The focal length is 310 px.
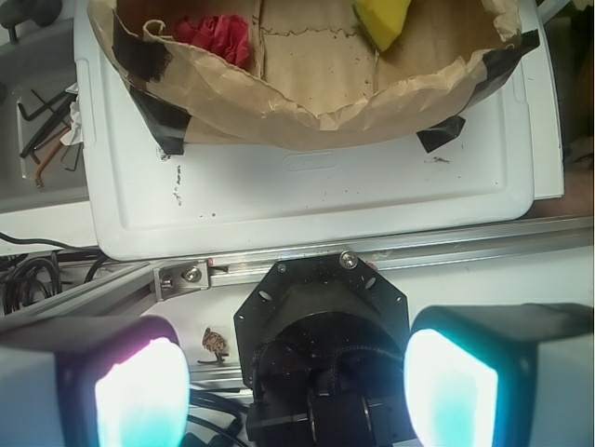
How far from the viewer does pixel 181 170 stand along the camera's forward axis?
0.965 feet

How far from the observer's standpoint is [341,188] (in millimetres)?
289

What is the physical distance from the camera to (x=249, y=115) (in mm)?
164

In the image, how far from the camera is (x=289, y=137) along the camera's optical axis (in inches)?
6.78

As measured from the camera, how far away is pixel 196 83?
164mm

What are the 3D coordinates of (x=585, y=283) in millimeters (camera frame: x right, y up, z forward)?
(320, -59, 290)

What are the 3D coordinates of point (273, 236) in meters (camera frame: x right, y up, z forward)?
(-0.008, -0.008, 0.293)

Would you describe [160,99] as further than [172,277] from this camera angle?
No

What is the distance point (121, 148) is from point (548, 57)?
0.442m

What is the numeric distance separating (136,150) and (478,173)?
1.085ft

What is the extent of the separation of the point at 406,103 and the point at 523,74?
8.99 inches

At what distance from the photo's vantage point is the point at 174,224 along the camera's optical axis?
29.5 cm

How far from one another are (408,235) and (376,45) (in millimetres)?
174

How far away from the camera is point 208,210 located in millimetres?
295

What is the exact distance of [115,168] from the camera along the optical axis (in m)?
0.295

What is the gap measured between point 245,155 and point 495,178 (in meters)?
0.240

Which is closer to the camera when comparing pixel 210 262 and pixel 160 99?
pixel 160 99

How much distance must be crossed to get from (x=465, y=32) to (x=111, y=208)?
362 mm

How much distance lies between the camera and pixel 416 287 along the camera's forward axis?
0.292 metres

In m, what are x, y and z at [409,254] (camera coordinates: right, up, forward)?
(0.121, -0.026, 0.290)

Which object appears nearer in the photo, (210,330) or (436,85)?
(436,85)
